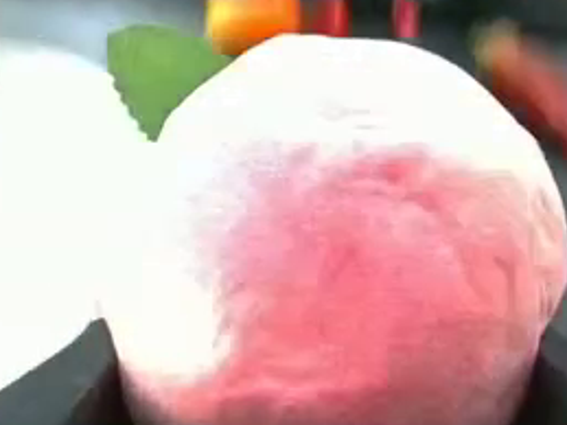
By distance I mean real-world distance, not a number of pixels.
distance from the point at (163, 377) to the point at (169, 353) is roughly 0.3 centimeters
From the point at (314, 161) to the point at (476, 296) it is 2.4 centimeters.
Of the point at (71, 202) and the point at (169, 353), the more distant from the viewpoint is the point at (71, 202).
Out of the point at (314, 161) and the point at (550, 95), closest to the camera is the point at (314, 161).
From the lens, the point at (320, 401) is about 7.6 centimeters away.
